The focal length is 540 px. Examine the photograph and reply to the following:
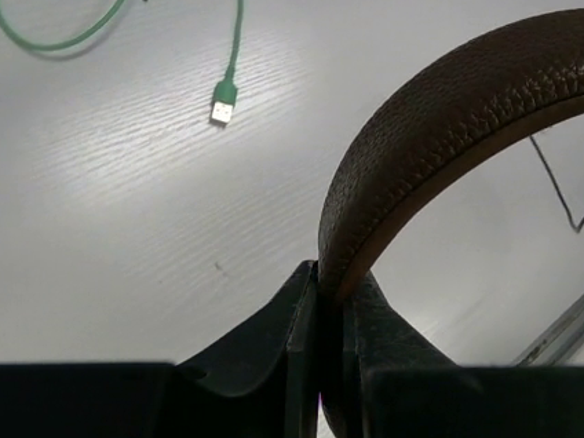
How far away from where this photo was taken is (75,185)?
33.9 centimetres

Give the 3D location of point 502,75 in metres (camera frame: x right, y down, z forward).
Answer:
(0.039, -0.027, 0.097)

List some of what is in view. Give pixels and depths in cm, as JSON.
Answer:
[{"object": "brown headband", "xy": [530, 81], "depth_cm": 9.2}, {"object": "plug", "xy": [223, 106], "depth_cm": 37.6}]

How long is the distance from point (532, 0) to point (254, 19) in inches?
11.69

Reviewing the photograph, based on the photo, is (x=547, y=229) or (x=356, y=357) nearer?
(x=356, y=357)

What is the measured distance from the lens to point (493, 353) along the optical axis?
0.422m

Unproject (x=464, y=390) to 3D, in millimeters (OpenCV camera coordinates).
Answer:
(11, 11, 32)

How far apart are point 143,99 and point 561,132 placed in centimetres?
37.8

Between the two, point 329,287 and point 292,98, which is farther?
point 292,98

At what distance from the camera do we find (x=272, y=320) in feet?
0.332

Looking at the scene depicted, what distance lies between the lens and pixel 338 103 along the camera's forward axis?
0.412 meters

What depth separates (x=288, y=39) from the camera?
1.335 feet

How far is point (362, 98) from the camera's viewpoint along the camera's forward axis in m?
0.420

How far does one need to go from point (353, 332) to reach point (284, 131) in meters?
0.311

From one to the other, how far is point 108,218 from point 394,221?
27.0cm

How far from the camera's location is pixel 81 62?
1.157 ft

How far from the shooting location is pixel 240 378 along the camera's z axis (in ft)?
0.235

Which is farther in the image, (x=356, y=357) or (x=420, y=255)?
(x=420, y=255)
